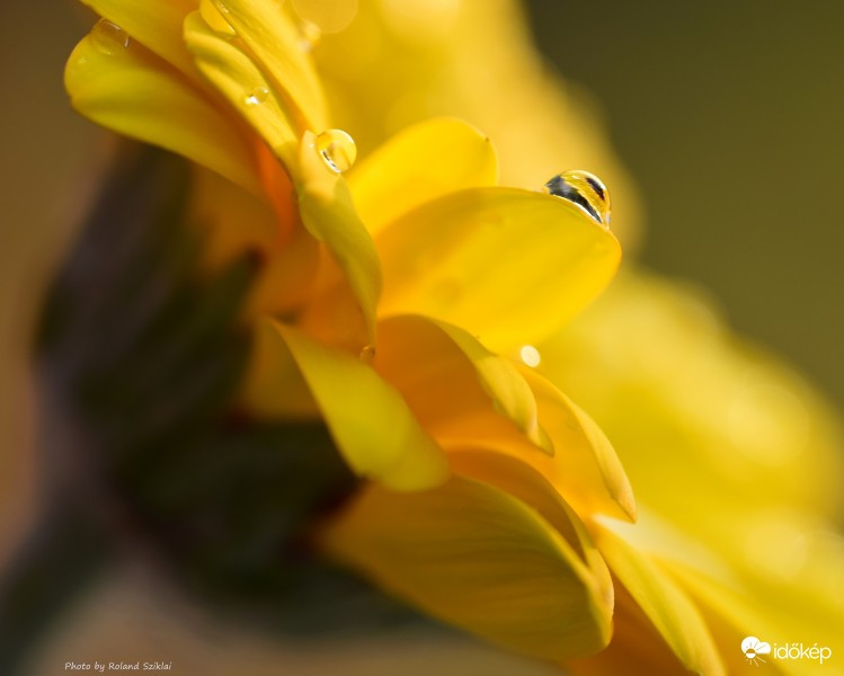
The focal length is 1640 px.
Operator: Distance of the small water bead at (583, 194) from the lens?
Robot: 0.096 m
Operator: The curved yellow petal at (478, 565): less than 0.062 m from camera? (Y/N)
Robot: N
